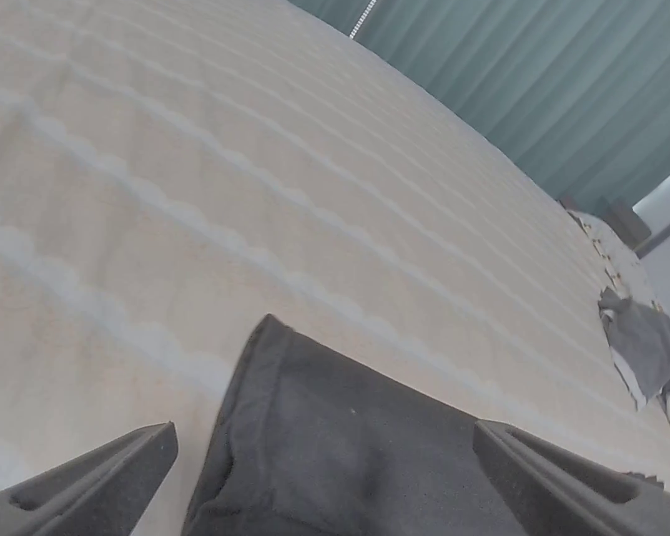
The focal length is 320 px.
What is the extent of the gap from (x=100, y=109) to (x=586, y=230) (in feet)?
5.030

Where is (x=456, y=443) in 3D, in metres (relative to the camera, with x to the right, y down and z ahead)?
(0.070, 0.101, 0.166)

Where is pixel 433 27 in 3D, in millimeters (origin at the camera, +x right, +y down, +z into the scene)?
(428, -1033, 1170)

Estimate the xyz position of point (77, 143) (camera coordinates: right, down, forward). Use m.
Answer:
(-0.159, -0.078, 0.160)

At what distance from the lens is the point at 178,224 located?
0.172 metres

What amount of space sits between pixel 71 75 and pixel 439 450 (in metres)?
0.369

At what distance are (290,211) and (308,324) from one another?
0.090 m

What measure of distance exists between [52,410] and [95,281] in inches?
2.40

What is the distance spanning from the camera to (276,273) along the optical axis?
190 mm

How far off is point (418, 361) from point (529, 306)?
25.0 centimetres

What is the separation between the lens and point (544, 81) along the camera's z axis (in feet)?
3.894

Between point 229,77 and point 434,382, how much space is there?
0.355 metres

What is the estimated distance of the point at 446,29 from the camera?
1.162 metres

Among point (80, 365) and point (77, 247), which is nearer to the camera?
point (80, 365)

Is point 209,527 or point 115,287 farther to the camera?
point 115,287

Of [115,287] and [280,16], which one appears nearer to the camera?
[115,287]

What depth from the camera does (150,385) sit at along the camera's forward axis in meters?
0.118

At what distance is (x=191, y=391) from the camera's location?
0.126 metres

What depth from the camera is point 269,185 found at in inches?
9.30

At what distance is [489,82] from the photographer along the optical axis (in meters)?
1.262

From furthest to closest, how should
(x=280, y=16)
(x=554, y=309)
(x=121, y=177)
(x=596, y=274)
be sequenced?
(x=596, y=274), (x=280, y=16), (x=554, y=309), (x=121, y=177)

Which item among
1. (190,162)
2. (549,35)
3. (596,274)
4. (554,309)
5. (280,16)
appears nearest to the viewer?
(190,162)

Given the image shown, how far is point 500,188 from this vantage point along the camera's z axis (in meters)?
0.687
